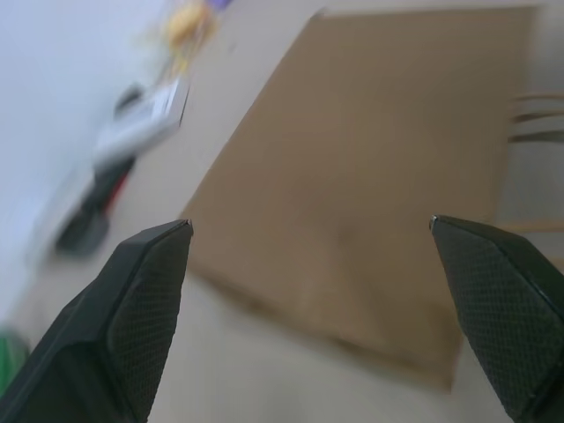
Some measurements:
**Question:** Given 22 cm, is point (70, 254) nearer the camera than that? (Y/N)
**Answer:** N

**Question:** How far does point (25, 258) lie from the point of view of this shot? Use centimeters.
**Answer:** 52.4

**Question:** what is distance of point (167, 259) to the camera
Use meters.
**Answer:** 0.081

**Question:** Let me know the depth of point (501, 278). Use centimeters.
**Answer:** 7.0

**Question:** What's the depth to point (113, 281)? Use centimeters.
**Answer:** 6.4

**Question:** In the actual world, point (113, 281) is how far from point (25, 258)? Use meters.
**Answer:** 0.587

